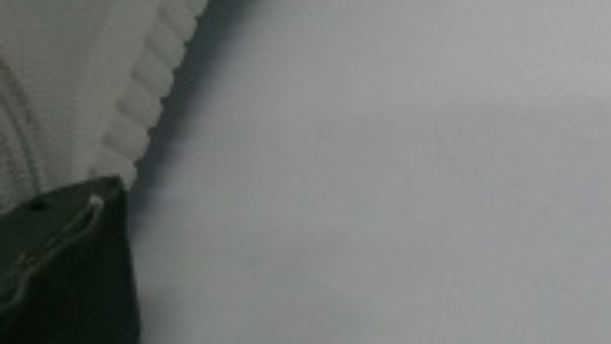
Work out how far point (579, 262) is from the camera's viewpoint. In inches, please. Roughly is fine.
Close to 4 inches.
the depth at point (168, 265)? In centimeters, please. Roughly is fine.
I'd say 11 centimeters.
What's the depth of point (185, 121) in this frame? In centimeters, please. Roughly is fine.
Roughly 13 centimeters from the viewpoint.
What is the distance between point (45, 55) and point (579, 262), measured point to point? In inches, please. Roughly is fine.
They're about 3 inches apart.
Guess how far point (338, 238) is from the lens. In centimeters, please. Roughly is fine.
11 centimeters or so.
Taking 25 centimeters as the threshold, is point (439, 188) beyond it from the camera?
no
